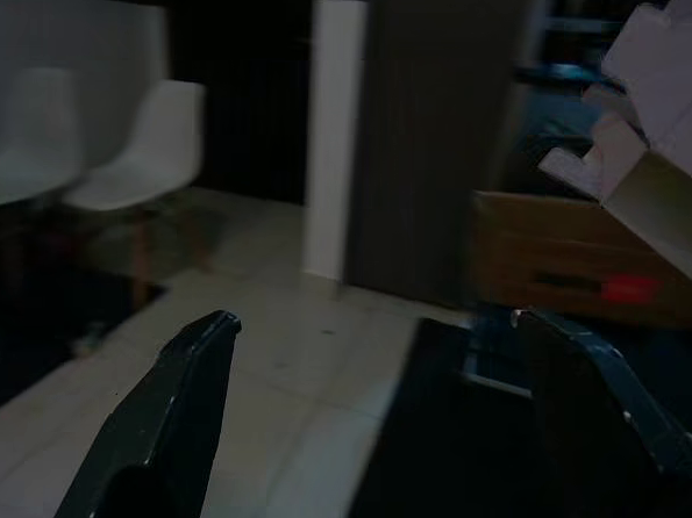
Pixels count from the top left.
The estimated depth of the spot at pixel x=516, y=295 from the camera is 98 centimeters.
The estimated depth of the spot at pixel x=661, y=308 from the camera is 96 centimeters.
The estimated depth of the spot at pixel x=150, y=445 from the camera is 7 centimeters.
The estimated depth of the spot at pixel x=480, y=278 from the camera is 107 centimeters.
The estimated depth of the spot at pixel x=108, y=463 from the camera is 7 centimeters.
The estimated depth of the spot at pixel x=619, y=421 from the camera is 7 centimeters.
